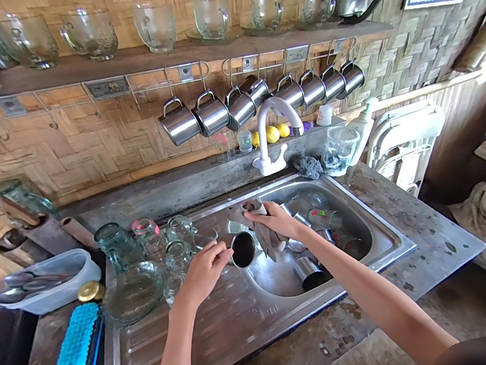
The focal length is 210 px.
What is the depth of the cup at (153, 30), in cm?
42.4
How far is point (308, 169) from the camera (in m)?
0.730
